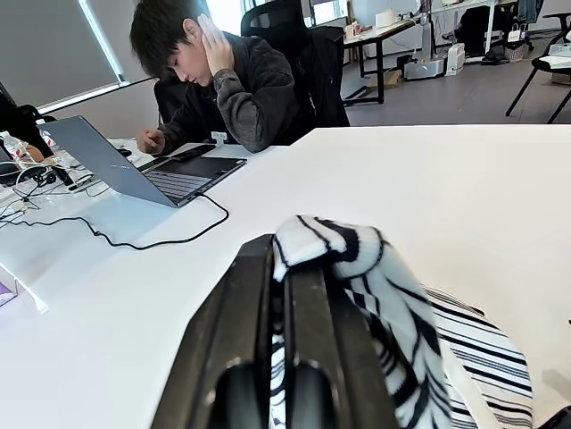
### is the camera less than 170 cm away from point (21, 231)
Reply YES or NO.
YES.

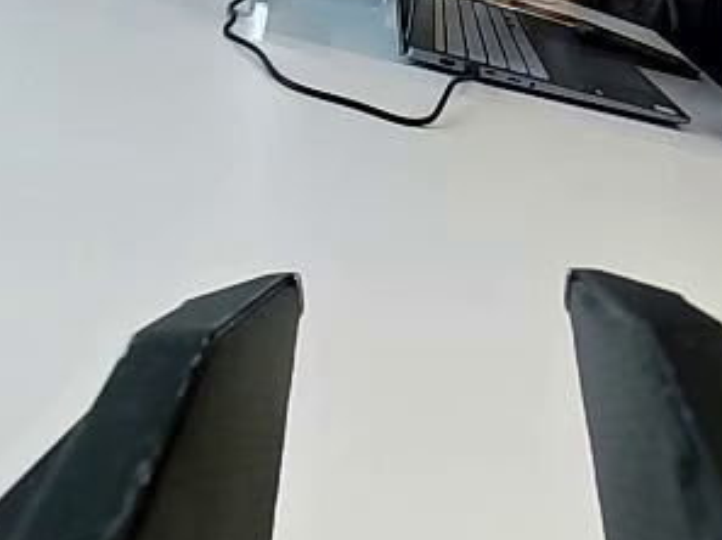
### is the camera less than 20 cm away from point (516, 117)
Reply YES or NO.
NO.

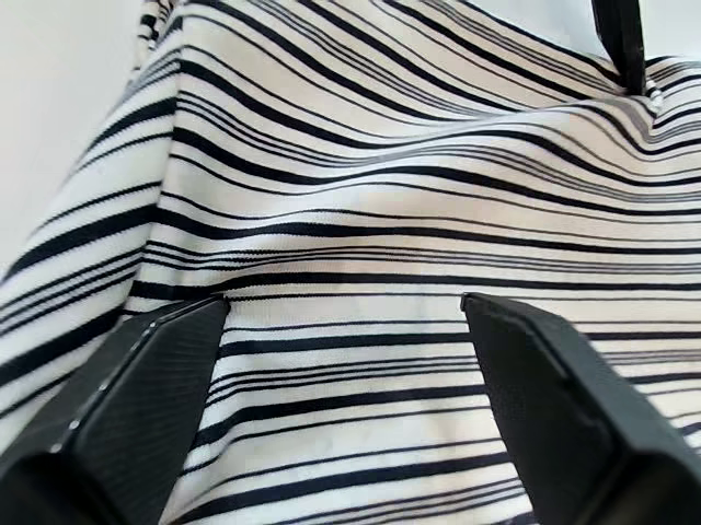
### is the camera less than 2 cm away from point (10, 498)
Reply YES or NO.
NO.

